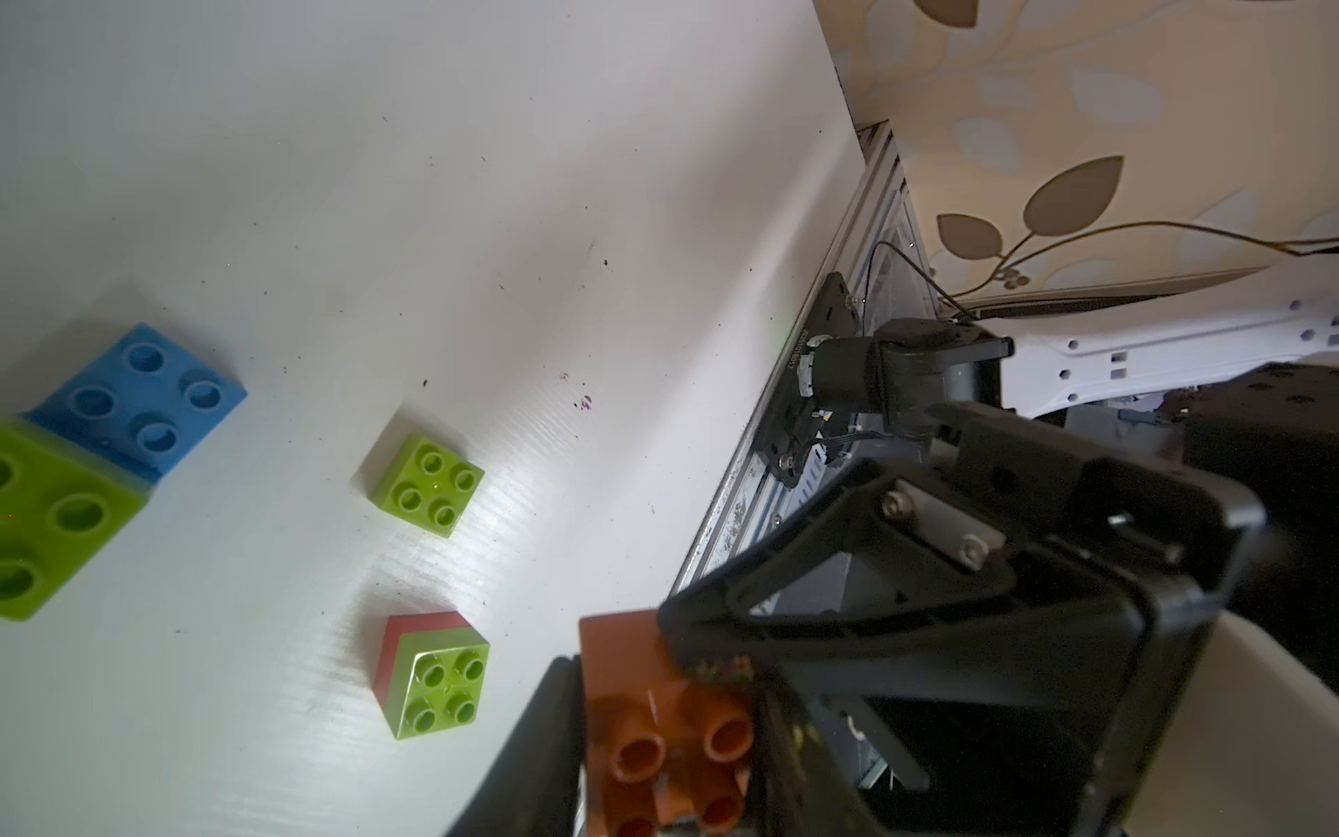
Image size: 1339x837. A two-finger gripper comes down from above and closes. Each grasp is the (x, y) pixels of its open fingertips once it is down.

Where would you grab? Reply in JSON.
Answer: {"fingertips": [[402, 748], [428, 578]]}

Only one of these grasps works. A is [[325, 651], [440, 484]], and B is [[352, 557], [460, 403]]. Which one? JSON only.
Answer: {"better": "B", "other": "finger_hits_object"}

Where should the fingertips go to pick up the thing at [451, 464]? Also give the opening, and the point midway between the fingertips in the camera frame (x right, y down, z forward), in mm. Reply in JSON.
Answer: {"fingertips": [[364, 453], [476, 508]], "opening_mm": 55, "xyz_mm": [-109, 28, 210]}

